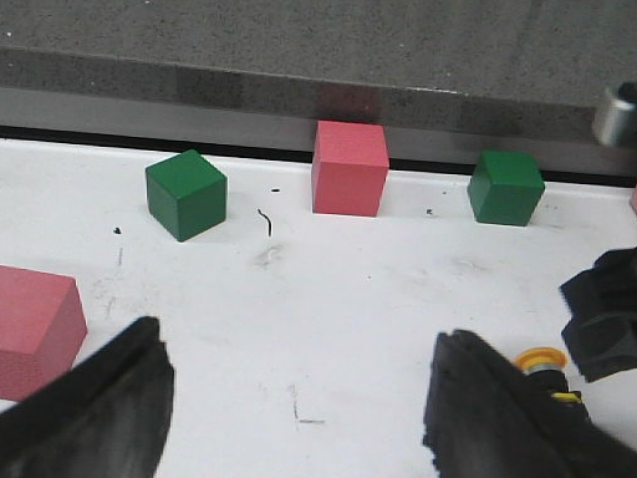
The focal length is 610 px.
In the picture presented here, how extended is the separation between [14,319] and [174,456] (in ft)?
0.42

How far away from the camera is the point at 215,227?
0.52 metres

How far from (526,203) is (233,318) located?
28.3 centimetres

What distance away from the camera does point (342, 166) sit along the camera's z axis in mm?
511

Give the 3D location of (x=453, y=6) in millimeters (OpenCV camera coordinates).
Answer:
(149, -257, 675)

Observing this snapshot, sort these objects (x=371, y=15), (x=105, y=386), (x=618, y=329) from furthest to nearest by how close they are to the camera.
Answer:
(x=371, y=15) → (x=618, y=329) → (x=105, y=386)

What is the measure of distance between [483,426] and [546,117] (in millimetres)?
524

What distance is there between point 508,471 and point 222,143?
0.53 metres

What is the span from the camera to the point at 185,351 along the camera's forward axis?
0.43 m

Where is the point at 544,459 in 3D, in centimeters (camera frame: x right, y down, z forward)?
(2.9, 2.8, 8.0)

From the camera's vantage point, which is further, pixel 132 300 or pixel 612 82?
pixel 612 82

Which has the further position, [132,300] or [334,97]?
[334,97]

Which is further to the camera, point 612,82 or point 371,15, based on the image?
point 371,15

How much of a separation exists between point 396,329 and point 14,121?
0.40 meters

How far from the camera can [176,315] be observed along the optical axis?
453 millimetres

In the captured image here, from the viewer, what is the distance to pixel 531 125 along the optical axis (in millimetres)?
573

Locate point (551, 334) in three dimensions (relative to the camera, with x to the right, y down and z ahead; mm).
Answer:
(184, 75, 488)

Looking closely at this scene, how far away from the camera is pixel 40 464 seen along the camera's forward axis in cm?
6.8

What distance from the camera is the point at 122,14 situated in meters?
0.57

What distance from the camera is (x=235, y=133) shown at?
1.907ft

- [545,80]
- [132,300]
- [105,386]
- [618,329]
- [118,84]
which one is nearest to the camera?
[105,386]

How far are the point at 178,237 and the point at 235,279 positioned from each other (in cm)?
6.2

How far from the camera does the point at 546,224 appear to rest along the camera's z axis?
0.58 metres
